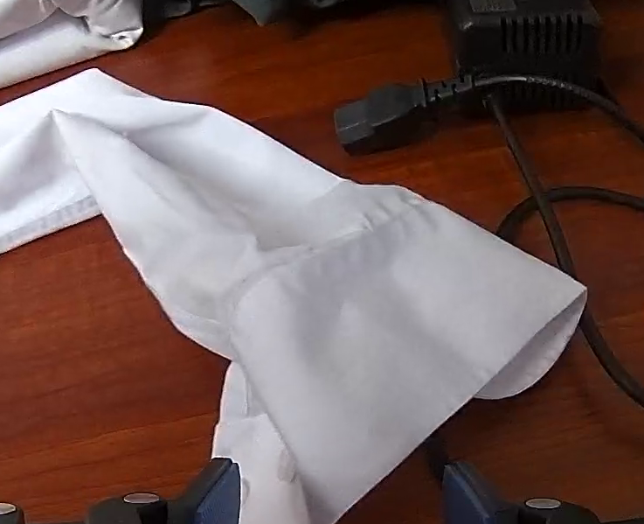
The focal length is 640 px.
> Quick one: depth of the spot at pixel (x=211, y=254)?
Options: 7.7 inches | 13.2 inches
7.7 inches
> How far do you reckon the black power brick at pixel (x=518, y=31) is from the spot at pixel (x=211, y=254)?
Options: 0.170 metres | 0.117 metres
0.170 metres
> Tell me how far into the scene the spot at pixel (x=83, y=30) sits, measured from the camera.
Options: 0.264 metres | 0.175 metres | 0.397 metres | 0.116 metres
0.397 metres
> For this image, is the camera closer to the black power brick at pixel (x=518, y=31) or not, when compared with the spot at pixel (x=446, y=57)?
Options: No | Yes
Yes
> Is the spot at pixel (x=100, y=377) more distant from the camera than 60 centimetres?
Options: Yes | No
No
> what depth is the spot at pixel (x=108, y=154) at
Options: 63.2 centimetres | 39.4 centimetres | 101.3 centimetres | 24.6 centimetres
24.6 centimetres
